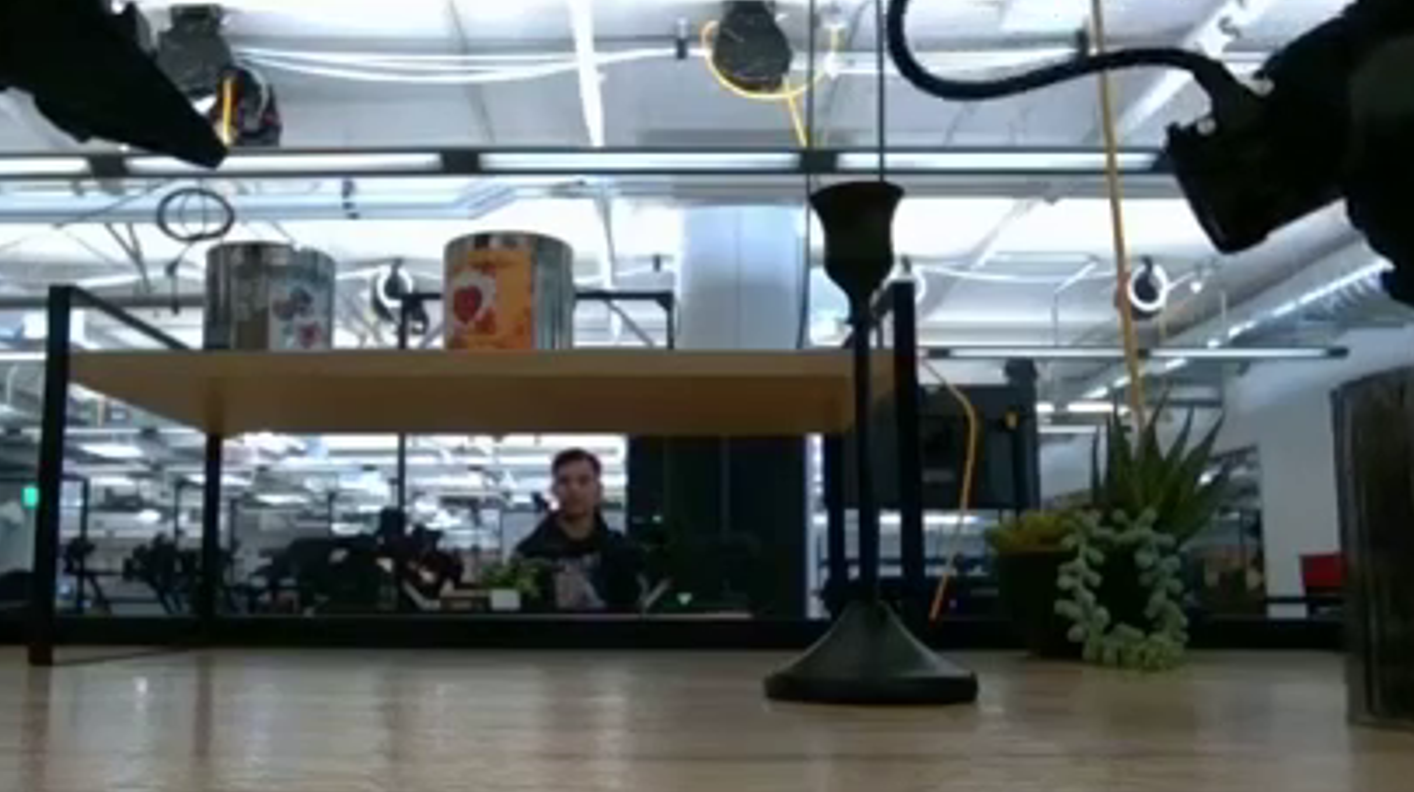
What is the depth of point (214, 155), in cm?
45.9
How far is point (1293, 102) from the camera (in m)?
0.337
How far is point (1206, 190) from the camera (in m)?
0.366
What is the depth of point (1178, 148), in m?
0.365
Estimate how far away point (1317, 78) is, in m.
0.349
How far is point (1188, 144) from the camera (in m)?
0.360
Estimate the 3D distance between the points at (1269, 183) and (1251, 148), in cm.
1.9
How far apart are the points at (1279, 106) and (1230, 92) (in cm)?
1.5
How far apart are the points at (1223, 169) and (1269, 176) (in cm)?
1.3
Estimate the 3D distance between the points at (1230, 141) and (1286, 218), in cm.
6.4
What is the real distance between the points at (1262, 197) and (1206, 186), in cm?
2.0
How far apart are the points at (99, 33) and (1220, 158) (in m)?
0.387
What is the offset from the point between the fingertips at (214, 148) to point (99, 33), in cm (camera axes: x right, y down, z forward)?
-3.1, -3.3, -3.1
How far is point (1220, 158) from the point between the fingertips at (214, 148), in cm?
36.0
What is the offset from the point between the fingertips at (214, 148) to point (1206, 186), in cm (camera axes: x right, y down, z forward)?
34.9, 3.6, -8.1
